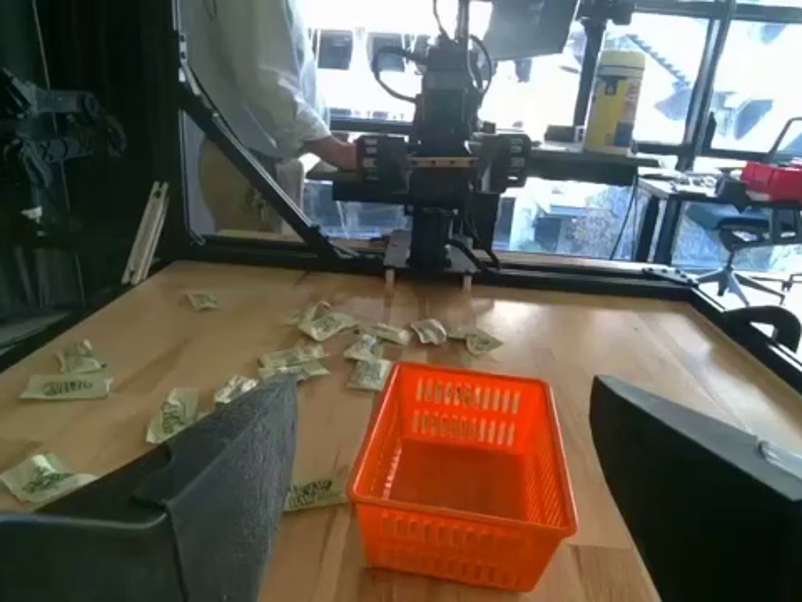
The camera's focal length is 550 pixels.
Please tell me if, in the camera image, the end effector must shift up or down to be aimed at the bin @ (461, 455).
Down, in the camera frame.

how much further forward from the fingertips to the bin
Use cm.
23.8 cm forward.

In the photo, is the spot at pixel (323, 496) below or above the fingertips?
In the photo, the spot at pixel (323, 496) is below the fingertips.

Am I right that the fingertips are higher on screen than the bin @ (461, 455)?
Yes.

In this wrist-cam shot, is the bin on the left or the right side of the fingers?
Right for the bin.

